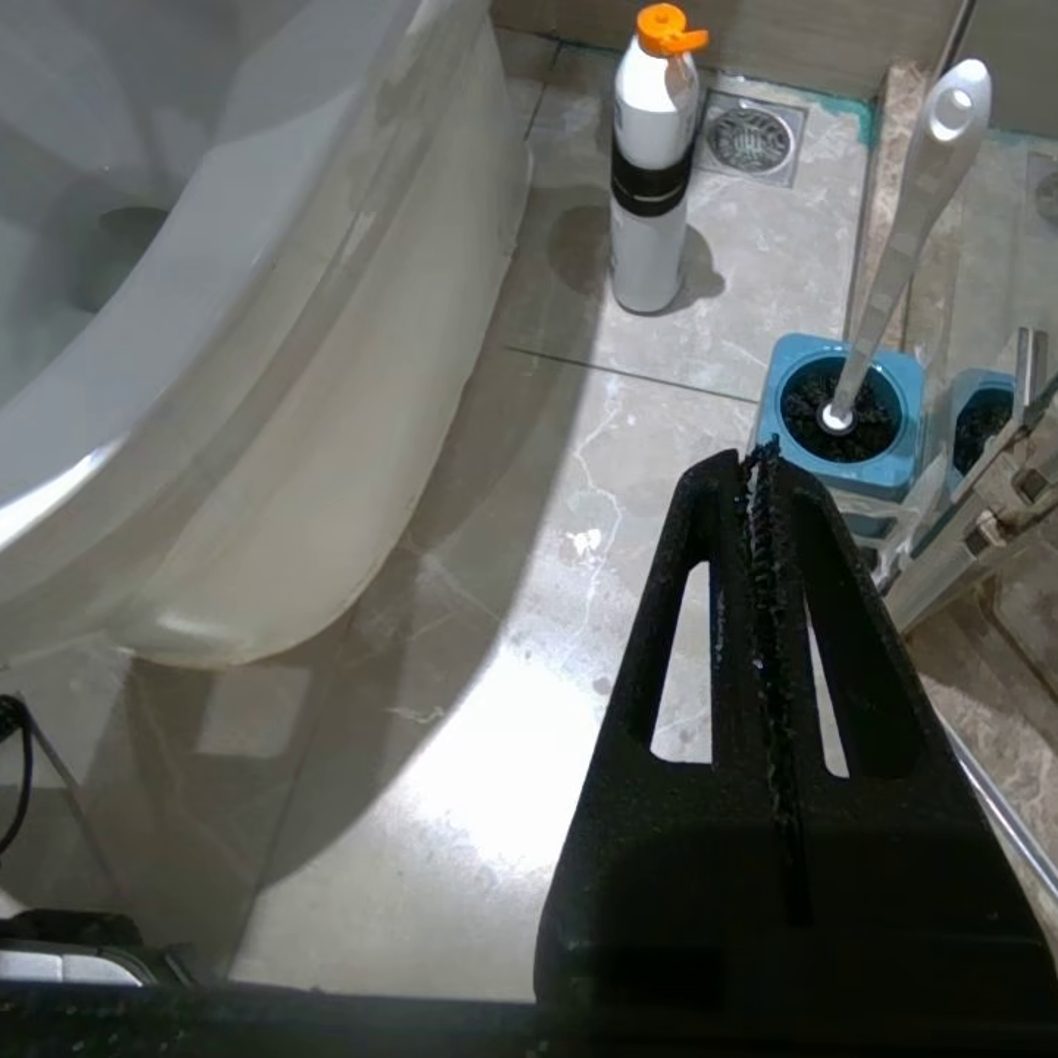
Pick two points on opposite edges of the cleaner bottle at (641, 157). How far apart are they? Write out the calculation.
Physical span ≈ 5.6 cm
Edges: (610, 155), (692, 161)
Apparent span = √((692 - 610)² + (161 - 155)²) = 82 px
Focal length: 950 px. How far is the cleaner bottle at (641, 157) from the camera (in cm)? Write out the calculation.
Distance from the camera = focal length × physical span / apparent span = 950 × 5.6 / 82 = 64.9 cm
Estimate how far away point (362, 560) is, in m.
0.651
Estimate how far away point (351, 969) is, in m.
0.590
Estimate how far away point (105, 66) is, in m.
0.515
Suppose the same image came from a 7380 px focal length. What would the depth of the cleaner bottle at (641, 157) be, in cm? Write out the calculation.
Distance from the camera = focal length × physical span / apparent span = 7380 × 5.6 / 82 = 504.0 cm
